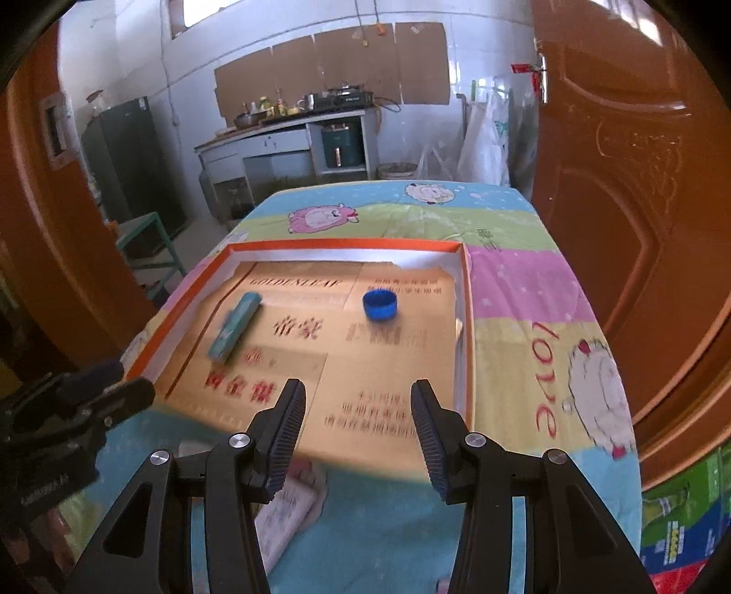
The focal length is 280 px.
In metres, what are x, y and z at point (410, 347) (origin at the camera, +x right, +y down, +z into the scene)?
(0.040, 0.028, 0.226)

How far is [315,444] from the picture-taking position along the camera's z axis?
0.181 metres

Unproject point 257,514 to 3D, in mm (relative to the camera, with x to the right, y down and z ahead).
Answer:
(-66, 130, 139)

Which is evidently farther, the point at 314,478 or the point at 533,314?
the point at 533,314

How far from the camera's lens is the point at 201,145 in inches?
58.04

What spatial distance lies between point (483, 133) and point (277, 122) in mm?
1155

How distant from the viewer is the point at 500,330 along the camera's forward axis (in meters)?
0.233

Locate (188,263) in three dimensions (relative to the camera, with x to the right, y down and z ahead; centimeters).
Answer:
(-129.5, -37.3, 181.2)

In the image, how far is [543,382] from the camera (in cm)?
18.9

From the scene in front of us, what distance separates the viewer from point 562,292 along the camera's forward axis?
258 mm

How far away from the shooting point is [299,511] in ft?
0.459

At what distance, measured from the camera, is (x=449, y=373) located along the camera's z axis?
20.5cm

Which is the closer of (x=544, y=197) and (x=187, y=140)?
(x=544, y=197)

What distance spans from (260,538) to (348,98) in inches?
66.25

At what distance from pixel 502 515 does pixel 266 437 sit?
71 millimetres

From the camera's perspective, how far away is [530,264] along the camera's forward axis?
0.298 m

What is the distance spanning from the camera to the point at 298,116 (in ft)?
4.335

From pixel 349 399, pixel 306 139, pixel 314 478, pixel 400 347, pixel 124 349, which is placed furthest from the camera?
pixel 306 139

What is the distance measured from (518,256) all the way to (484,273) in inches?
2.71

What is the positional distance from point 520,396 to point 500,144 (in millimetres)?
1315

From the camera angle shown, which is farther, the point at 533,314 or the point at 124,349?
the point at 124,349

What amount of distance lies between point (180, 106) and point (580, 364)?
120.15 inches

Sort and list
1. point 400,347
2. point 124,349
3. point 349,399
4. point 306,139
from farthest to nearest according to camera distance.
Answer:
point 306,139 > point 124,349 > point 400,347 > point 349,399
